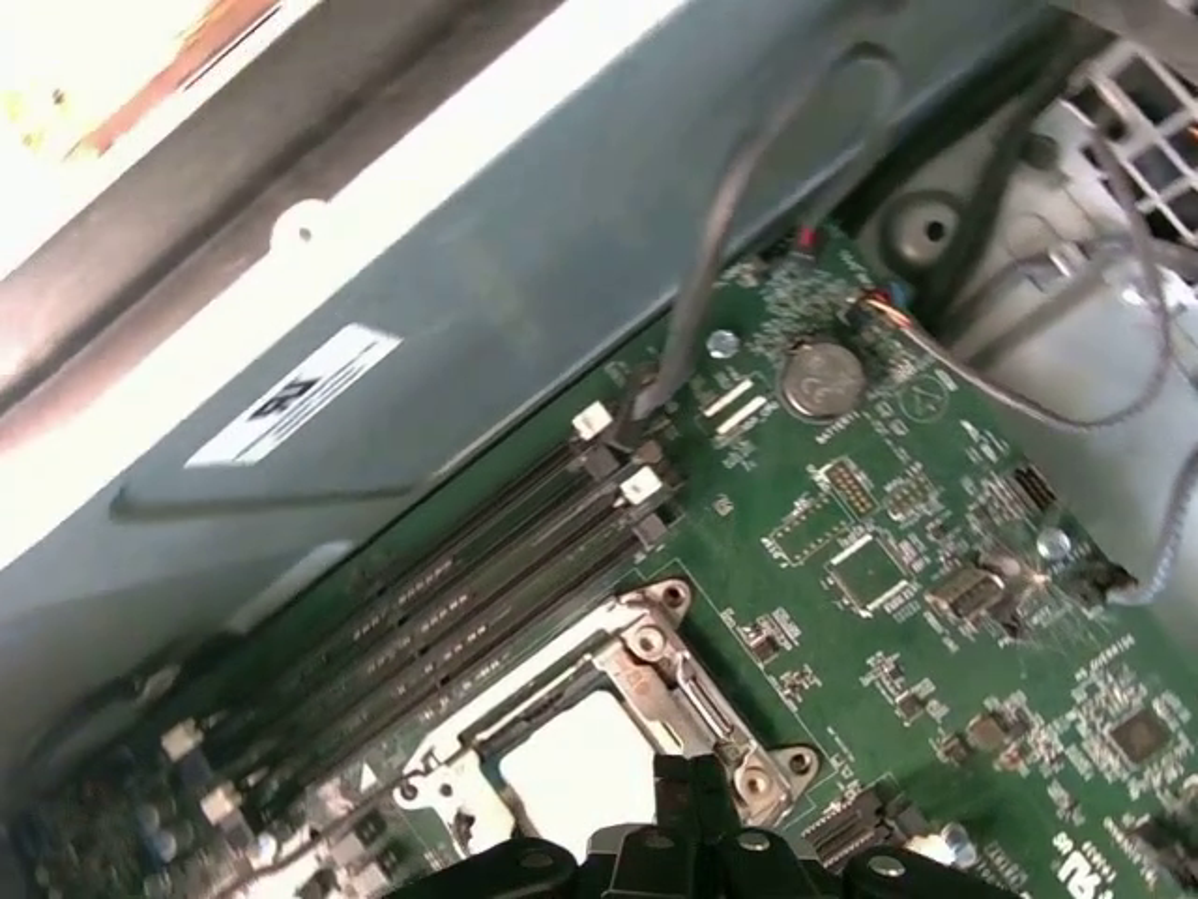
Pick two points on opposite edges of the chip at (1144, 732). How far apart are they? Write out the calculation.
Actual size: about 1.2 cm
Endpoints: (1121, 750), (1160, 721)
Apparent size = sqrt((1160 - 1121)^2 + (750 - 721)^2) = 49 px
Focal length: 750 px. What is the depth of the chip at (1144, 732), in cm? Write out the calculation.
Depth = focal length * actual size / apparent size = 750 * 1.2 / 49 = 18.4 cm
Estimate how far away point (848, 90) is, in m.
0.145
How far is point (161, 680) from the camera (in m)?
0.199
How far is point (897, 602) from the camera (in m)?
0.197
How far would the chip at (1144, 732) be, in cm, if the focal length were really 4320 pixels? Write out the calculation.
Depth = focal length * actual size / apparent size = 4320 * 1.2 / 49 = 105.8 cm
